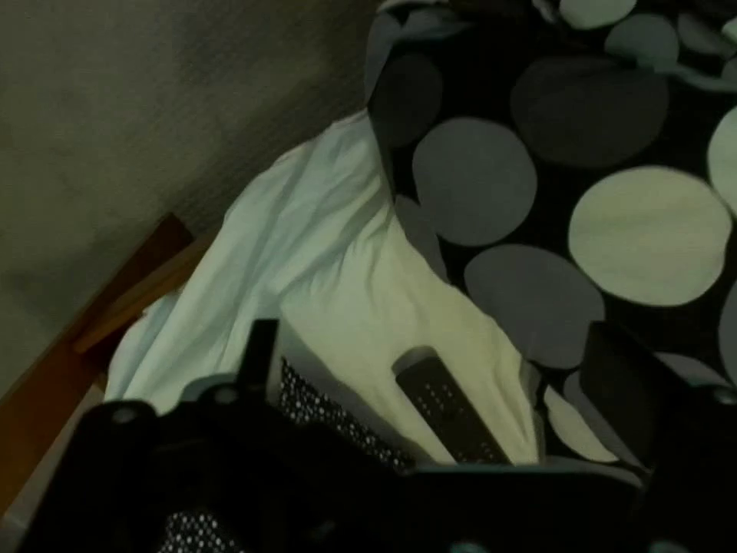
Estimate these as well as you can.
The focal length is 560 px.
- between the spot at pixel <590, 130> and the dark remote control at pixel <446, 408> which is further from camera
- the dark remote control at pixel <446, 408>
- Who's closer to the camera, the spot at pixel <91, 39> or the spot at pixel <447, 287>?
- the spot at pixel <447, 287>
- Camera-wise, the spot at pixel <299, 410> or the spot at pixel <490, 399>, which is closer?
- the spot at pixel <299, 410>
